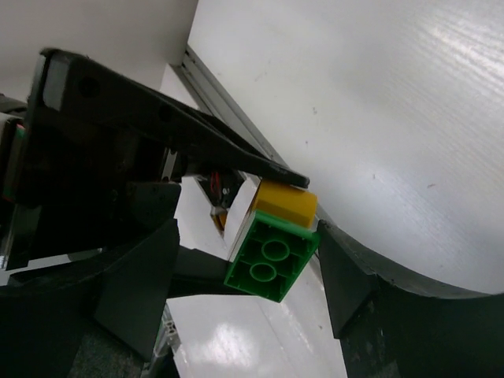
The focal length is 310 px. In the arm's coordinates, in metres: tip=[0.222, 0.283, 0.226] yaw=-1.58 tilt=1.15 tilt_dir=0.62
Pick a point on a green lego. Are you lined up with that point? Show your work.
Green lego: pixel (277, 247)
Where the gripper would land if it went straight down: (250, 226)
Offset right in the image ~ 0.011 m
Offset up in the image ~ -0.009 m
Image right, in the arm's axes = (cos(yaw), sin(yaw)) = (cos(-1.58), sin(-1.58)) = (-0.009, -1.000)
Image up, in the arm's axes = (-sin(yaw), cos(yaw)) = (1.000, -0.009)
Move = offset right * image right + offset up * image up = 0.011 * (-0.009, -1.000) + (-0.009) * (1.000, -0.009) = (-0.009, -0.011) m
New position = tip + move = (0.222, 0.283) + (-0.009, -0.011) = (0.213, 0.272) m
Distance to move = sqrt((-0.009)**2 + (-0.011)**2) = 0.014 m
Lined up (within 0.02 m)? 0.014 < 0.02, so yes
